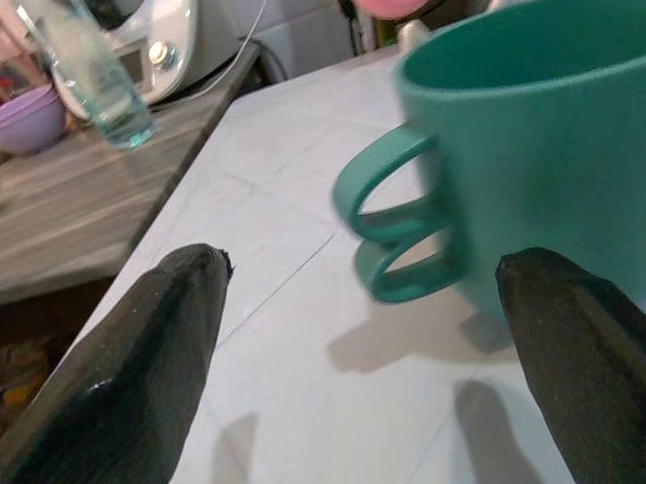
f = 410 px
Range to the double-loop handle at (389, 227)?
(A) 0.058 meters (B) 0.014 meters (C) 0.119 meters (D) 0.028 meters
(C) 0.119 meters
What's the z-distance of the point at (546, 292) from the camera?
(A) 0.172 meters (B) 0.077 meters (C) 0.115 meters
(B) 0.077 meters
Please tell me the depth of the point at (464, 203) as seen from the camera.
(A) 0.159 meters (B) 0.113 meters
(B) 0.113 meters
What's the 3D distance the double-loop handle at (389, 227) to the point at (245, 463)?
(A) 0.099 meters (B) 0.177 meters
(A) 0.099 meters
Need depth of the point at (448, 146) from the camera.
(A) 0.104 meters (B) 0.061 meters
(A) 0.104 meters
